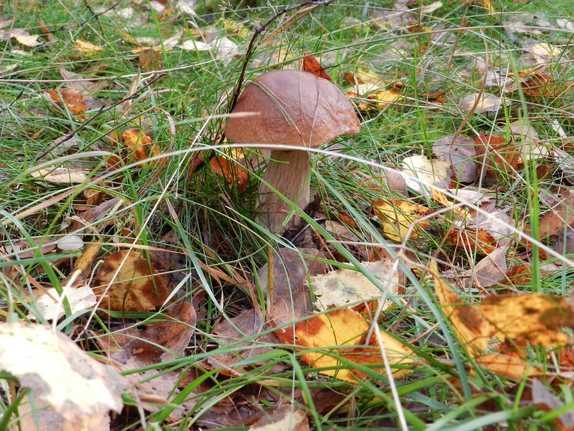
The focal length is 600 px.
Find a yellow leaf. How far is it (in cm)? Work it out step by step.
Pixel: (400, 218)
Opposite edges: (373, 211), (427, 225)
Apparent size = sqrt((427 - 373)^2 + (225 - 211)^2) = 56 px
True size ≈ 3.3 cm
Distance = focal length * true size / apparent size = 600 * 3.3 / 56 = 35.4 cm
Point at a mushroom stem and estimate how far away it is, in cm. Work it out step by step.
Pixel: (285, 185)
Opposite edges: (268, 228), (297, 150)
Apparent size = sqrt((297 - 268)^2 + (228 - 150)^2) = 83 px
True size ≈ 4.8 cm
Distance = focal length * true size / apparent size = 600 * 4.8 / 83 = 34.7 cm
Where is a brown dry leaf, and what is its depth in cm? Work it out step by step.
Pixel: (345, 335)
Opposite edges: (295, 331), (413, 361)
Apparent size = sqrt((413 - 295)^2 + (361 - 331)^2) = 122 px
True size ≈ 5.1 cm
Distance = focal length * true size / apparent size = 600 * 5.1 / 122 = 25.1 cm
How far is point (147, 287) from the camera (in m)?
0.299
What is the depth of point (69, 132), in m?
0.423
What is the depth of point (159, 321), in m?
0.288
